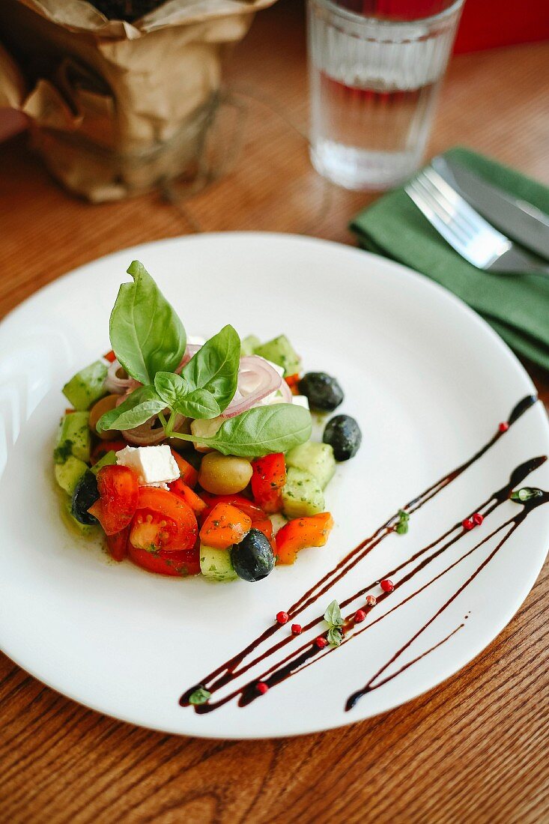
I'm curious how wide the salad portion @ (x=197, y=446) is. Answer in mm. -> Approximately 123 millimeters.
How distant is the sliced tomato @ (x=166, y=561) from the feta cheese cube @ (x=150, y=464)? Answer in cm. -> Approximately 4 centimeters.
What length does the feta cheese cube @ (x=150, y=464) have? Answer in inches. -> Approximately 1 inch.
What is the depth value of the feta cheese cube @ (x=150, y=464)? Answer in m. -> Approximately 0.49 meters.
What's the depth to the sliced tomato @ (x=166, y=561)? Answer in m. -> Approximately 0.50 meters.
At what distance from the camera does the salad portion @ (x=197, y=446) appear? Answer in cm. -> Approximately 51 centimeters.
